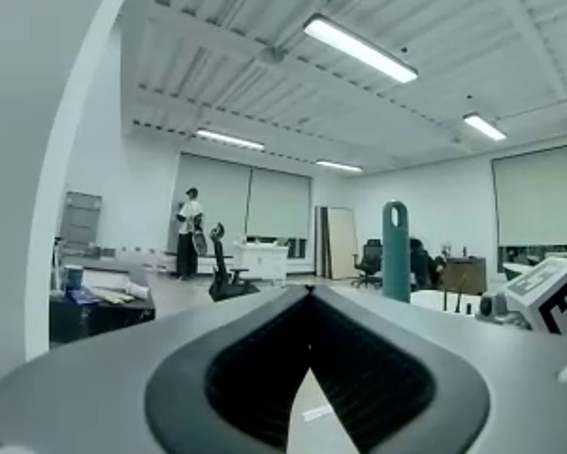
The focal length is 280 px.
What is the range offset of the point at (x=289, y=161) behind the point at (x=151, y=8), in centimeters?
360

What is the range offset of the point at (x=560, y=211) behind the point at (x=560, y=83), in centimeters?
146

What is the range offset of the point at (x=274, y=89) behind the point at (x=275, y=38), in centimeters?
119

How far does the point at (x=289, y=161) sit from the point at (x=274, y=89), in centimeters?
218

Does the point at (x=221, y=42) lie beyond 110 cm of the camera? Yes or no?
Yes

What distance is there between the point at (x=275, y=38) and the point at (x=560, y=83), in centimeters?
312

